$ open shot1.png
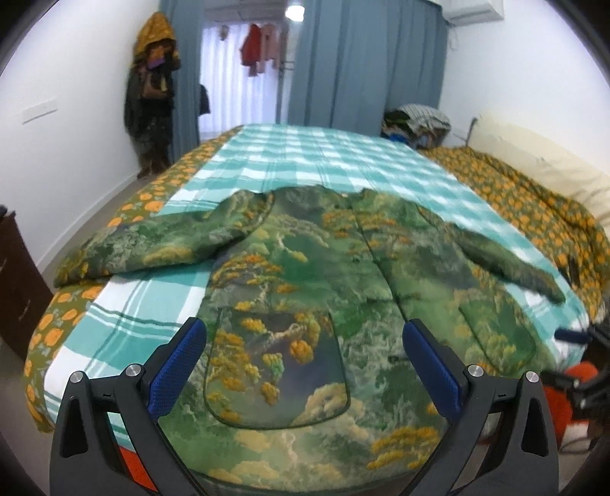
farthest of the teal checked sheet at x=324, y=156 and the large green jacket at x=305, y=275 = The teal checked sheet
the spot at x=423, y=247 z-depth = 43cm
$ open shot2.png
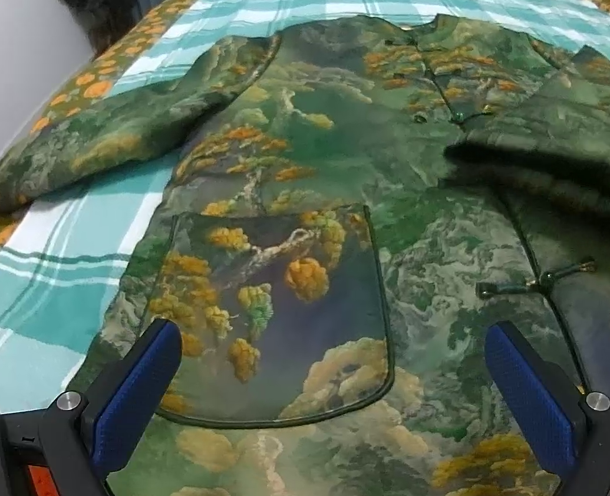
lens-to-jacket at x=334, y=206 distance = 25cm
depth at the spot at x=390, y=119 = 32cm
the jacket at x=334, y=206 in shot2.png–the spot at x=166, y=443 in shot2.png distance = 18cm
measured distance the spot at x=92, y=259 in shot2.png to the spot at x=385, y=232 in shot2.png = 24cm
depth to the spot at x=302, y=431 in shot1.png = 16cm
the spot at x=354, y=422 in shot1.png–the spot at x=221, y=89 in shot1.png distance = 426cm
